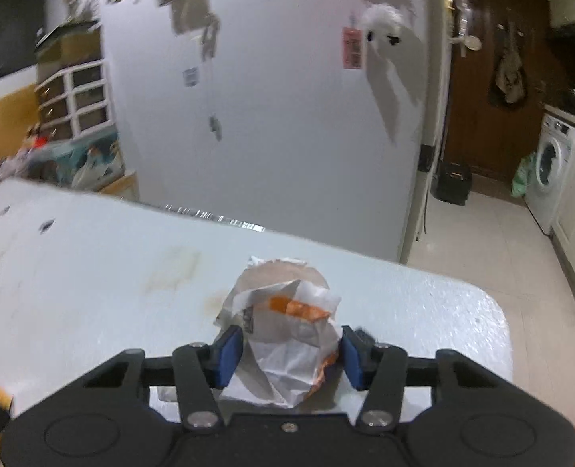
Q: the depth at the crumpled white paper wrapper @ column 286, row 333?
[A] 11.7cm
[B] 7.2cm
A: A
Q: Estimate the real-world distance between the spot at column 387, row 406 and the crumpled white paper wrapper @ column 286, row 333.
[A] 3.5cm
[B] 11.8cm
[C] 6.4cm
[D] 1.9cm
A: C
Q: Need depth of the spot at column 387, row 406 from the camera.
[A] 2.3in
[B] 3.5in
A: A
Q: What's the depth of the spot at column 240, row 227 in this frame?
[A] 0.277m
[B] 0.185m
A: A
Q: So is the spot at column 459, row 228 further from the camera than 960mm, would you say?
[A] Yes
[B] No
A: A
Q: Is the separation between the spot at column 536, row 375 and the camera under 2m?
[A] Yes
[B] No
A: A
